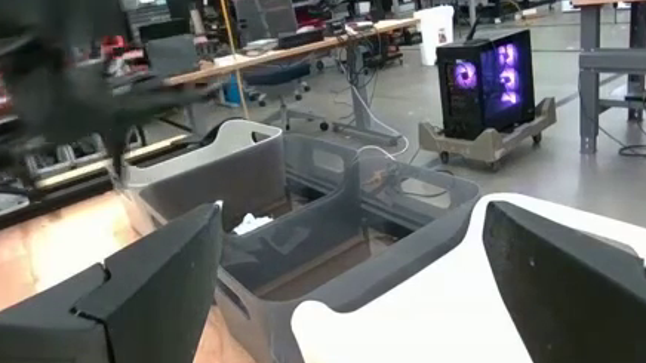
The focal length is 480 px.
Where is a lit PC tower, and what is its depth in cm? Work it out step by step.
Location: (494, 79)
Endpoints: (482, 38), (491, 128)
Size in the image = sqrt((491 - 482)^2 + (128 - 38)^2) = 90 px
Real size: about 43.0 cm
Distance = focal length * real size / size in the image = 480 * 43.0 / 90 = 229.3 cm
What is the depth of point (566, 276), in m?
0.077
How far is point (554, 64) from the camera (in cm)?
355.8
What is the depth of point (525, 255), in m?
0.088
